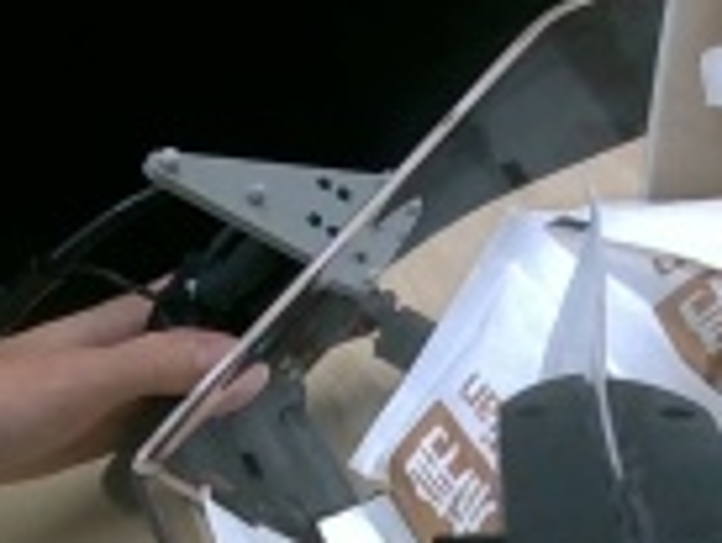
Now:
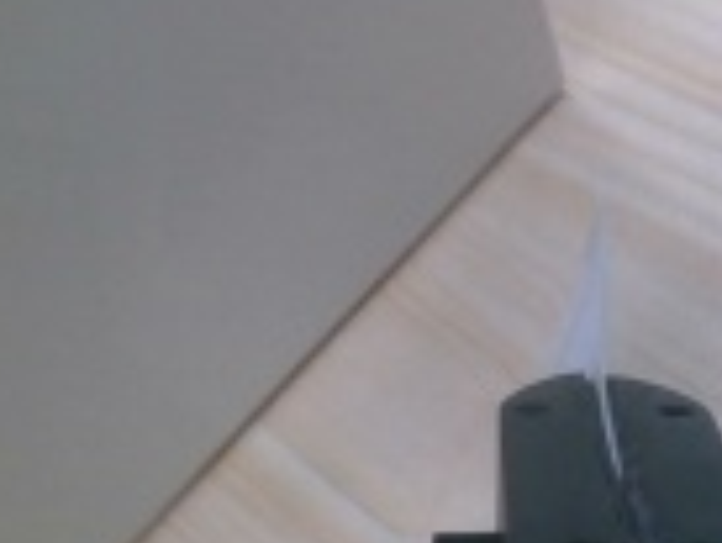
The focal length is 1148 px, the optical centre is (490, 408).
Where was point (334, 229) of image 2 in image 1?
out of view
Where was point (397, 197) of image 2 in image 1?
out of view
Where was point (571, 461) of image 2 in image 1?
on the gripper
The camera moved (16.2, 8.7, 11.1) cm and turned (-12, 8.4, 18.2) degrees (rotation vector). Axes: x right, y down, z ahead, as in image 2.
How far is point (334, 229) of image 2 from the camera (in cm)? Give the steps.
Same point in image 1: out of view, so can't triangulate
Depth by eye ≈ 16.7 cm
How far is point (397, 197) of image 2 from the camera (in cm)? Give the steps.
Same point in image 1: out of view, so can't triangulate
Depth by eye ≈ 17.3 cm
